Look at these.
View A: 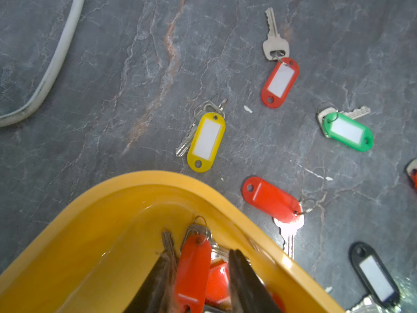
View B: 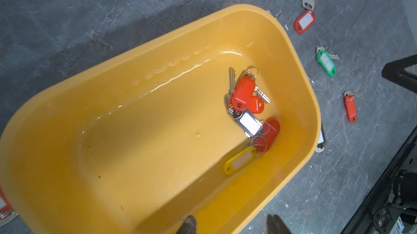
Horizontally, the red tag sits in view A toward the right.
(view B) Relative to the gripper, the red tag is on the right.
